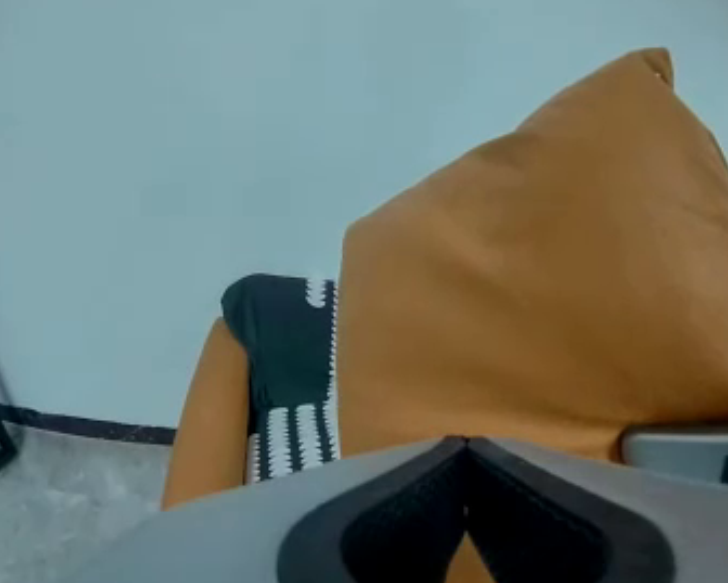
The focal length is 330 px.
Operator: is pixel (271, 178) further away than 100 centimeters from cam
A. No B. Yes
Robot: A. No
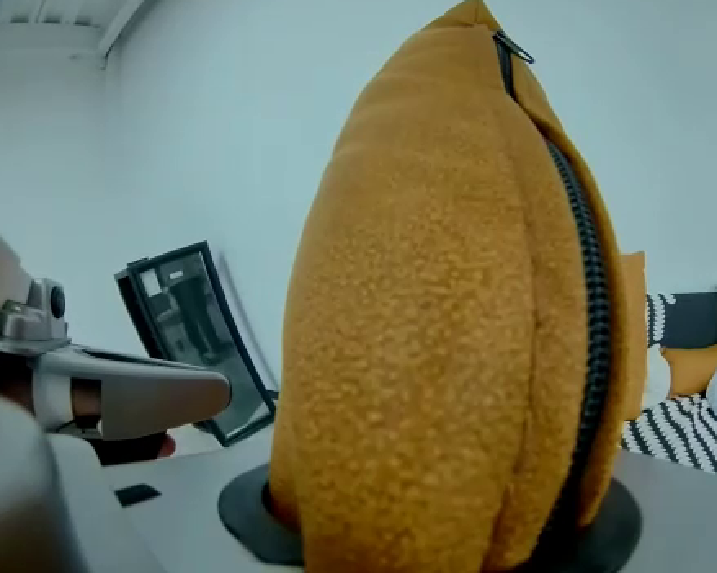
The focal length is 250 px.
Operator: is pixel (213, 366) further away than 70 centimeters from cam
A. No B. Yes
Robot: B. Yes
